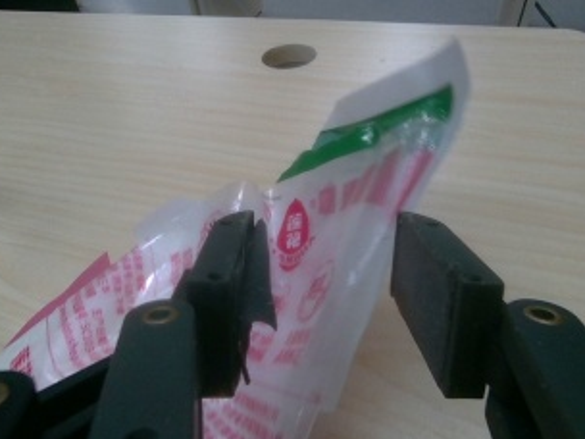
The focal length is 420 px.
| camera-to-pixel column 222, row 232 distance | 0.09 m. |
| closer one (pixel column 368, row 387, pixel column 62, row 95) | Pixel column 368, row 387. |
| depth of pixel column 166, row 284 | 0.16 m. |
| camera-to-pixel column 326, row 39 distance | 0.40 m. |
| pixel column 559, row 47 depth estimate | 0.35 m. |
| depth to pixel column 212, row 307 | 0.07 m. |
